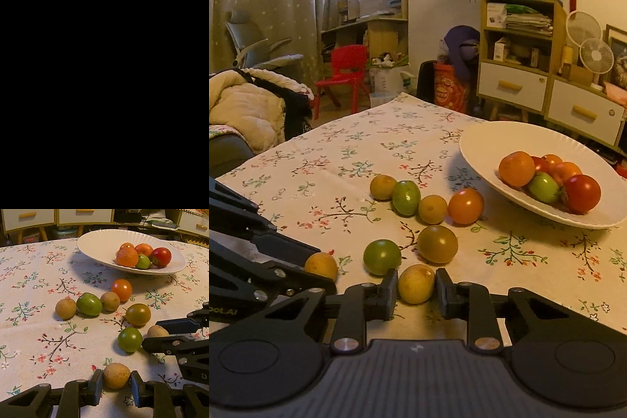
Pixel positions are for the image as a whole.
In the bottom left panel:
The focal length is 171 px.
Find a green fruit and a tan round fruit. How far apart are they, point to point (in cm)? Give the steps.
Green fruit: at (89, 304), depth ≈ 20.5 cm
Tan round fruit: at (116, 375), depth ≈ 14.4 cm
Gap across the image ≈ 8.0 cm
Depth gap = 20.5 − 14.4 = 6.1 cm
Total distance = √(gap across the image² + depth gap²) = √(8.0² + 6.1²) = 10.1 cm
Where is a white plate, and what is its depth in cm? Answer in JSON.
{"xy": [98, 244], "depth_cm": 31.2}
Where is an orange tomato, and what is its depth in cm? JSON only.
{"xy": [121, 289], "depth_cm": 23.1}
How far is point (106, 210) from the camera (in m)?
0.922
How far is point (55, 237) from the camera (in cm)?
105.7
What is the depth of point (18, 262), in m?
0.292
